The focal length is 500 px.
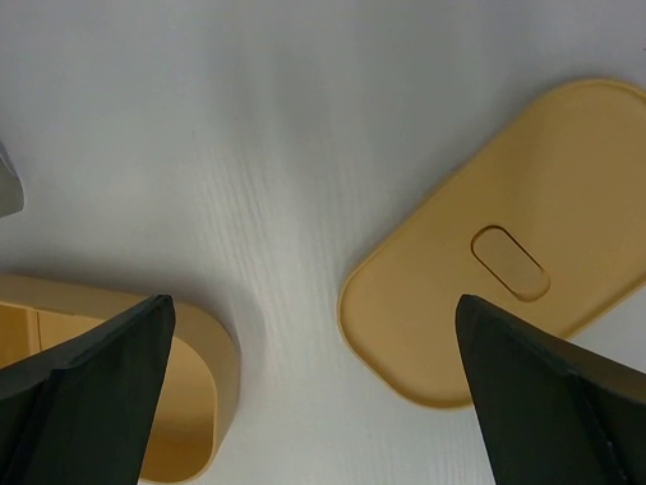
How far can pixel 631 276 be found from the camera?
9.58 inches

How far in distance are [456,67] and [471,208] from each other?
0.223 feet

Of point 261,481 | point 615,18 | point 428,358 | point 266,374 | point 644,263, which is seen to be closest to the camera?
point 615,18

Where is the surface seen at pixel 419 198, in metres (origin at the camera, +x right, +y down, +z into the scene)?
(0.049, -0.023, 0.256)

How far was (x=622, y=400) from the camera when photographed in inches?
2.83

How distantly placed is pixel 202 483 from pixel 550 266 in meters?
0.262

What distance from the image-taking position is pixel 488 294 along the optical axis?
0.848ft

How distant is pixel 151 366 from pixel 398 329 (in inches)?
6.58

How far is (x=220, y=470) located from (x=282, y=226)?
176 mm

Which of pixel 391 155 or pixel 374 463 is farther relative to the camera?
pixel 374 463

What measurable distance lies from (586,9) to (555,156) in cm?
6.5

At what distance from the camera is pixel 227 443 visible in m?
0.322

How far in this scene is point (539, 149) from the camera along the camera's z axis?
23.5 cm

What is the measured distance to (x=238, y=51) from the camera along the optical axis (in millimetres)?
251

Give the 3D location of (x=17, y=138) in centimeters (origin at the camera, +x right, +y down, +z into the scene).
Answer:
(-17.8, -6.1, 28.7)

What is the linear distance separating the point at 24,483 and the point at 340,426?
0.248 metres

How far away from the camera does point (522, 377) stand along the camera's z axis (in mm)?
102

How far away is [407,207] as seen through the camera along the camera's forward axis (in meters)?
0.258

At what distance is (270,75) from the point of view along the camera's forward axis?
0.252 metres

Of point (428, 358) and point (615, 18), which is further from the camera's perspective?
point (428, 358)

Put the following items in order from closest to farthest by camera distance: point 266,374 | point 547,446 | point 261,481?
1. point 547,446
2. point 266,374
3. point 261,481

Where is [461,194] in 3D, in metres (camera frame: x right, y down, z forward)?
(0.068, -0.024, 0.247)
